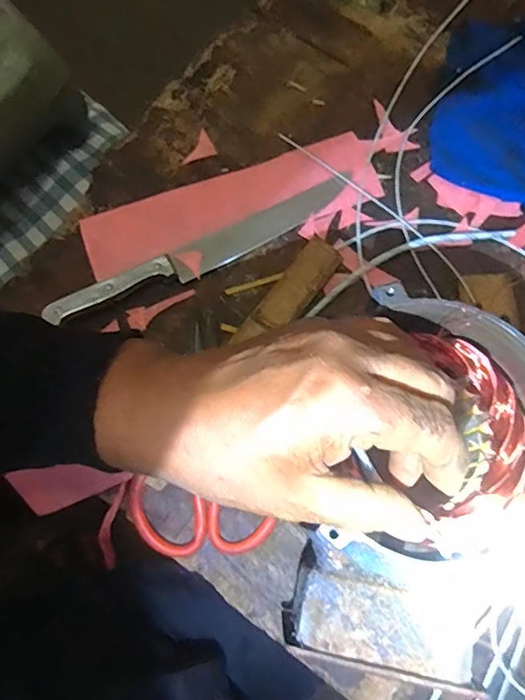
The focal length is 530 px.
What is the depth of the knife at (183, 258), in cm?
46.1
